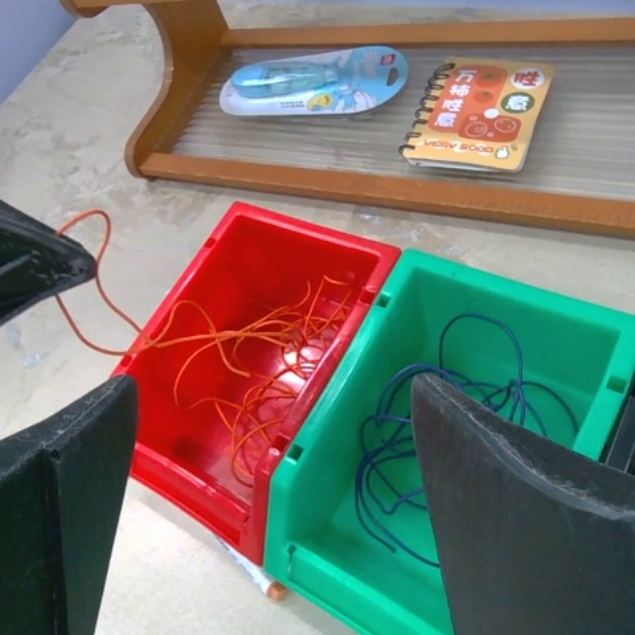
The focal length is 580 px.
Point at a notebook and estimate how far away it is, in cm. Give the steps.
Location: (475, 113)
Endpoints: (418, 109), (538, 120)
Apparent span = √((538 − 418)² + (120 − 109)²) = 121 px
Real span ≈ 8.3 cm
Depth = focal length × real span ÷ apparent span = 580 × 8.3 ÷ 121 = 39.8 cm
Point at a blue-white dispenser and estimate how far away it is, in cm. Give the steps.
Location: (316, 80)
Endpoints: (218, 99), (408, 73)
Apparent span = √((408 − 218)² + (99 − 73)²) = 192 px
Real span ≈ 16.9 cm
Depth = focal length × real span ÷ apparent span = 580 × 16.9 ÷ 192 = 51.1 cm
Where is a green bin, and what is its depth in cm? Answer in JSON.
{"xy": [502, 286], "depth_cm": 28.0}
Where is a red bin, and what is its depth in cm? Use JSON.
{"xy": [229, 238], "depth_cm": 36.3}
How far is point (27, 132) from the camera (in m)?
0.65
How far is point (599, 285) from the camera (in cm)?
34.5
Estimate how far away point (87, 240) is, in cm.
52.4
